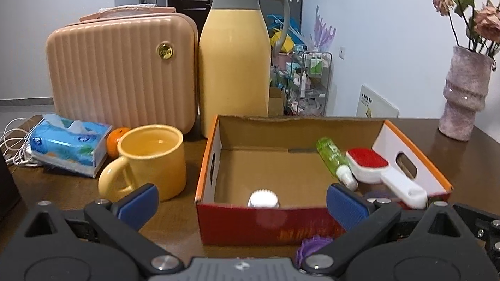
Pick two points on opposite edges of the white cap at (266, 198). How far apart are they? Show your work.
True size ≈ 3.7 cm
Edge pixels: (249, 198), (277, 199)
Size in pixels = sqrt((277 - 249)^2 + (199 - 198)^2) = 28 px
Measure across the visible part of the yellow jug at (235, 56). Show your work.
True size ≈ 13.1 cm
Edge pixels: (198, 53), (270, 60)
Size in pixels = sqrt((270 - 198)^2 + (60 - 53)^2) = 72 px
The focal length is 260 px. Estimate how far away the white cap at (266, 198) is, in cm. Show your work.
Distance = focal length * true size / size in pixels = 260 * 3.7 / 28 = 34.4 cm
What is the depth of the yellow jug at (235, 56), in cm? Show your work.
Distance = focal length * true size / size in pixels = 260 * 13.1 / 72 = 47.3 cm
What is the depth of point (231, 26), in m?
0.431
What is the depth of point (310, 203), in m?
0.356
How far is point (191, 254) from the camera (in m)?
0.268
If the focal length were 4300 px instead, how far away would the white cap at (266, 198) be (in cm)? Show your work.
Distance = focal length * true size / size in pixels = 4300 * 3.7 / 28 = 568.2 cm
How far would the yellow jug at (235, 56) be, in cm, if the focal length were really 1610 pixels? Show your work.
Distance = focal length * true size / size in pixels = 1610 * 13.1 / 72 = 292.9 cm
